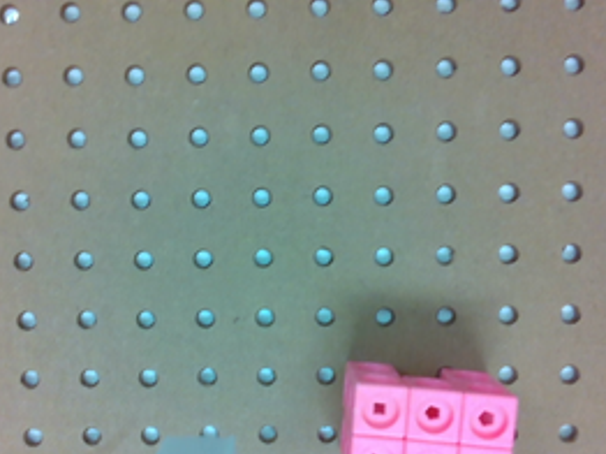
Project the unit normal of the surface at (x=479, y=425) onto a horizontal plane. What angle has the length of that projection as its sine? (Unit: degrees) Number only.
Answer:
15
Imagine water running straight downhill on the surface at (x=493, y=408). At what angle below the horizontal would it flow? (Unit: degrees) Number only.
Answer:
7
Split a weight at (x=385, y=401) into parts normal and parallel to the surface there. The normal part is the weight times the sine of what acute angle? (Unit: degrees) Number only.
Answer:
83
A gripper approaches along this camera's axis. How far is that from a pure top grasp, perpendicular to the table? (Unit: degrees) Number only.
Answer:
2
